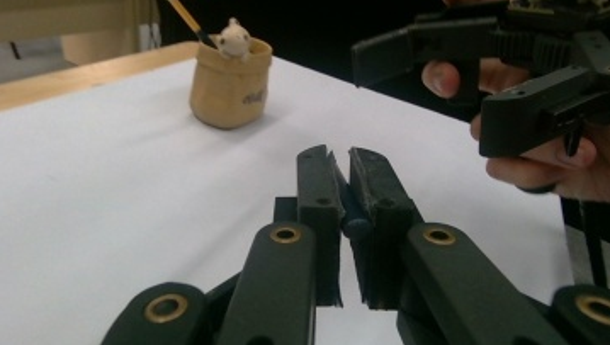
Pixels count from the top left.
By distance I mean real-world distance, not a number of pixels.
**What is the distance between point (350,308) and point (412,230), measured point to point?**
About 16.8 cm.

**Which has more distance from the camera: point (350,308) or point (128,9)?**
Point (128,9).

**which one is more distant point (29,63) or point (111,238)**
Point (29,63).

**Estimate the distance between the camera and point (148,136).**
About 34.3 cm.

**Does point (17,113) lie beyond 70 cm of the camera? Answer yes or no.**
No.

**Give the 3D distance separating point (111,238) and point (29,63).**
About 230.5 cm.

